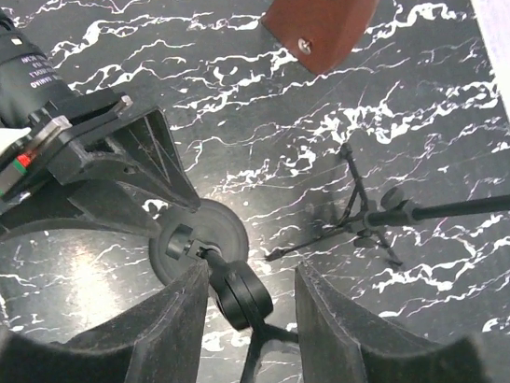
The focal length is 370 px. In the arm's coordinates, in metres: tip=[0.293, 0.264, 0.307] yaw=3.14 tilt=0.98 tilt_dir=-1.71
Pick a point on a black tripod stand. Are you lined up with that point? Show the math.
Black tripod stand: pixel (401, 212)
Spot straight below the gripper: (204, 262)
Offset right in the image ≈ 0.157 m
Offset up in the image ≈ 0.044 m
Image right, in the arm's axes = (cos(yaw), sin(yaw)) = (cos(3.14), sin(3.14)) = (-1.000, 0.002)
Image up, in the arm's axes = (-sin(yaw), cos(yaw)) = (-0.002, -1.000)
Move = offset right × image right + offset up × image up = 0.157 × (-1.000, 0.002) + 0.044 × (-0.002, -1.000) = (-0.157, -0.044) m
Target = tip + move = (0.293, 0.264) + (-0.157, -0.044) = (0.136, 0.220) m
Distance to move = √((-0.157)² + (-0.044)²) = 0.163 m
Lined up (within 0.02 m)? 0.163 ≥ 0.02, so no
